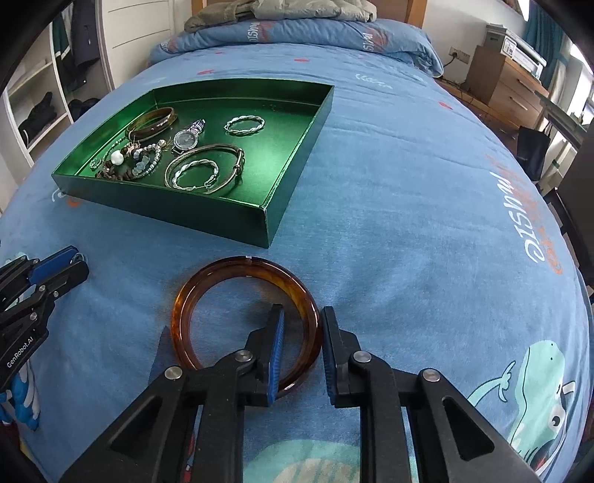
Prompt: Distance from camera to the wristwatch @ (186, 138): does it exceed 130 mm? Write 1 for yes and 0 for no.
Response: 1

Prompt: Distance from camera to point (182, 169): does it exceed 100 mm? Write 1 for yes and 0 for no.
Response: 1

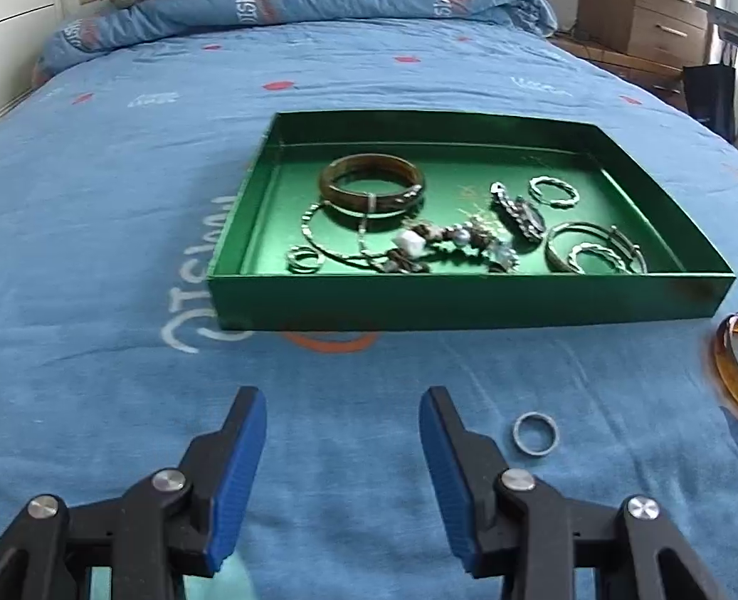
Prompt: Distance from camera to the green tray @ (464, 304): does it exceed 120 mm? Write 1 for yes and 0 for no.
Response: 1

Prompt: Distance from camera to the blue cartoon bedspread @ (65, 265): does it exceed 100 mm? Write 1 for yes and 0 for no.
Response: 1

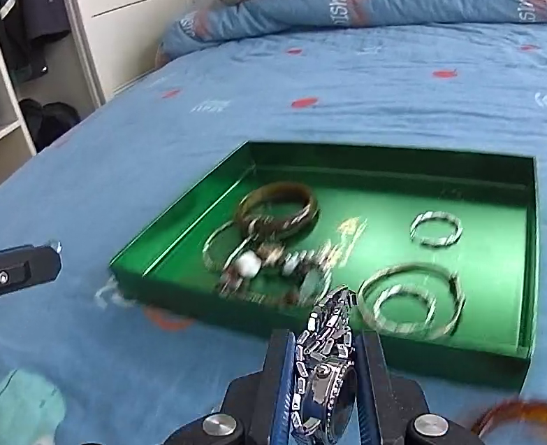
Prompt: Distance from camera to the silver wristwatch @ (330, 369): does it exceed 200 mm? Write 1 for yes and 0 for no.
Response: 0

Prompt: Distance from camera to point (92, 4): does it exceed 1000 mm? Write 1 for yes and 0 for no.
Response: 1

